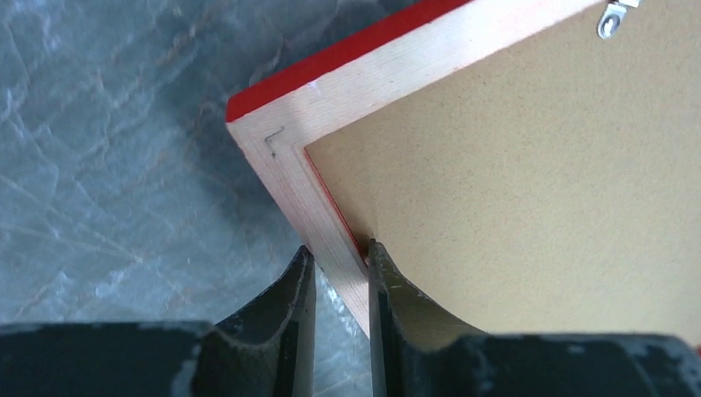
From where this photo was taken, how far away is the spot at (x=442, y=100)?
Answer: About 12.5 cm.
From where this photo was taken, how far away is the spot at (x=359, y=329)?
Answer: About 20.7 cm.
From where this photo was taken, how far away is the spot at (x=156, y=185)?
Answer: About 13.5 cm.
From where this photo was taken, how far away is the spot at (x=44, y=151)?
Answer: About 12.0 cm.
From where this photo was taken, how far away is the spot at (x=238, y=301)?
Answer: About 17.5 cm.
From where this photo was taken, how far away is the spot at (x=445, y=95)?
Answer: About 12.4 cm.
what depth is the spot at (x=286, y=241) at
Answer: About 16.2 cm.
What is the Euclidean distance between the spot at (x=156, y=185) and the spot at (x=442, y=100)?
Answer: About 10.1 cm.
